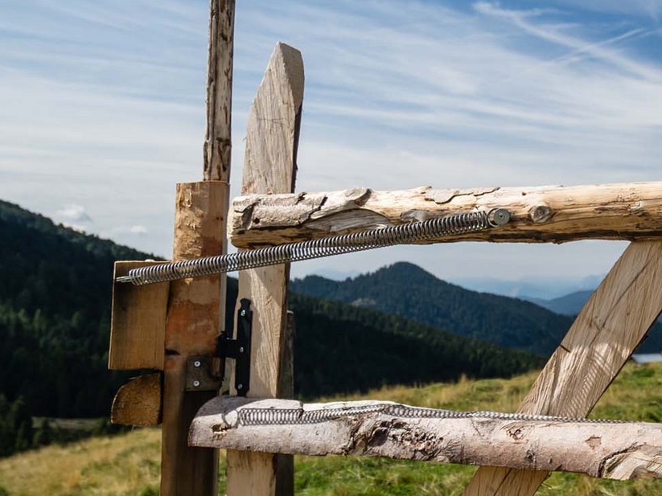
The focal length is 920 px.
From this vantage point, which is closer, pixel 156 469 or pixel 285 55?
pixel 285 55

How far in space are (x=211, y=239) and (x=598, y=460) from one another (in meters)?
1.51

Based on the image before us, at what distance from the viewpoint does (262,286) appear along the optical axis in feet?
10.4

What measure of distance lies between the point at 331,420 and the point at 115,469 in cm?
1071

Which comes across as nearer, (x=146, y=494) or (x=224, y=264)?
(x=224, y=264)

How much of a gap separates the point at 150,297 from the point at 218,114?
809 mm

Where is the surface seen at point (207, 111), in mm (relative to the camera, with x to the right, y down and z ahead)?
(-442, -493, 3625)

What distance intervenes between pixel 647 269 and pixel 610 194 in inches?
9.5

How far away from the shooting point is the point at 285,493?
14.9 ft

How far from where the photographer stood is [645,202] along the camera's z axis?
2436 millimetres

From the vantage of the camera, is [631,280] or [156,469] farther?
[156,469]

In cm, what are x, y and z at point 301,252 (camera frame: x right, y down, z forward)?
(-9, 2, 292)

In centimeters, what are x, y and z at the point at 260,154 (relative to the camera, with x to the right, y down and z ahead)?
(-23, -30, 323)

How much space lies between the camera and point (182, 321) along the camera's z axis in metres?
3.18

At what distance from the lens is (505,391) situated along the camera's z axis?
43.6 feet

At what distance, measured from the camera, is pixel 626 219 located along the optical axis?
247 cm

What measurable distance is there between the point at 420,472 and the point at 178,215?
6.37m

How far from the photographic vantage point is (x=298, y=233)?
301cm

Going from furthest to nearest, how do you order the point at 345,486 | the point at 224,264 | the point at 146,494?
the point at 146,494 > the point at 345,486 > the point at 224,264

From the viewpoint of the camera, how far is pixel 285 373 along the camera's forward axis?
378cm

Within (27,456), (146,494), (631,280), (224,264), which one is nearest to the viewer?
(631,280)

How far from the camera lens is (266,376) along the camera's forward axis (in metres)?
3.13

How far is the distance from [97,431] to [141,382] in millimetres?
72340
